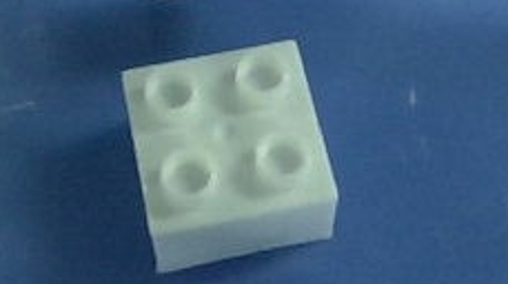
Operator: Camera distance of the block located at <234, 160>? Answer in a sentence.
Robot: Along the camera's viewing axis, the block located at <234, 160> is 7 inches out.
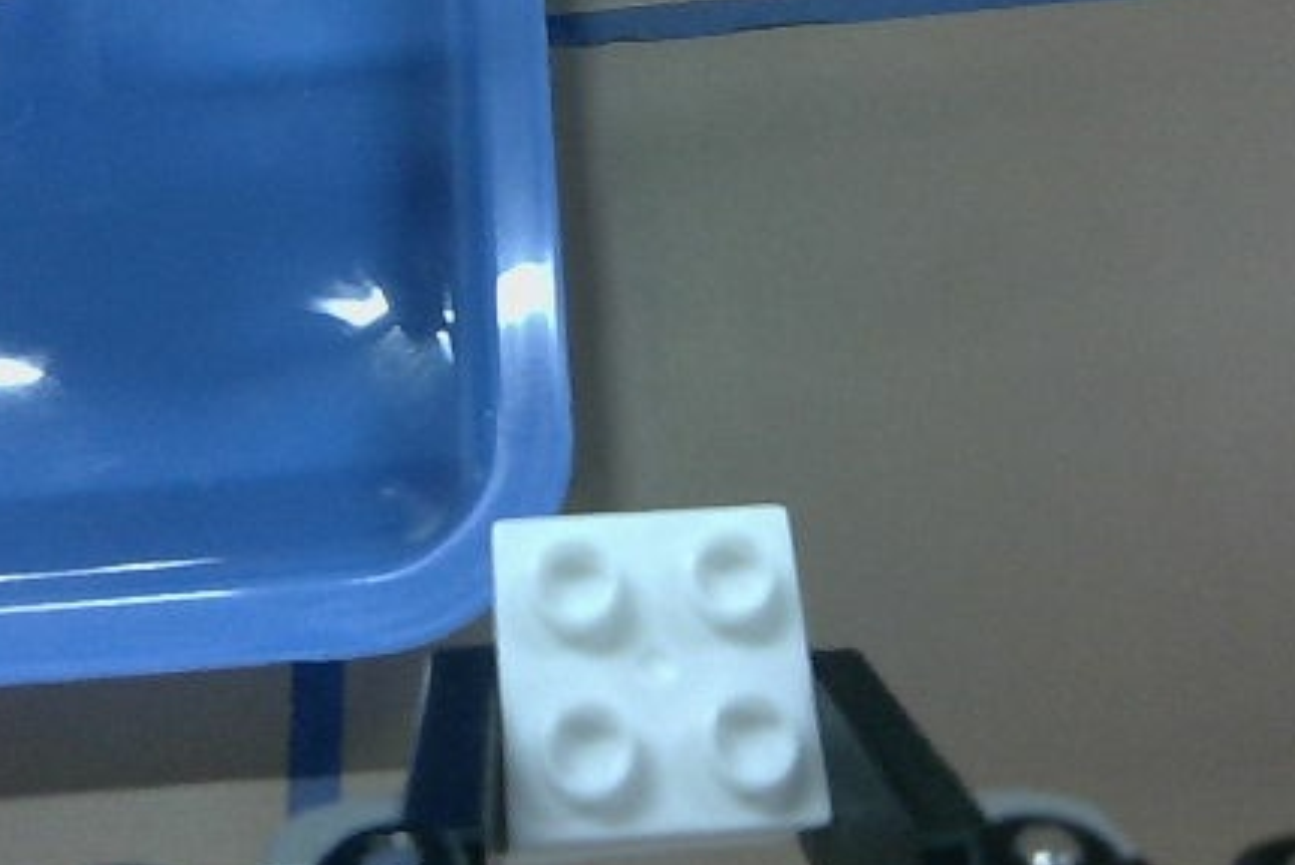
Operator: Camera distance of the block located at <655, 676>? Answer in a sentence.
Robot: Along the camera's viewing axis, the block located at <655, 676> is 6 inches out.
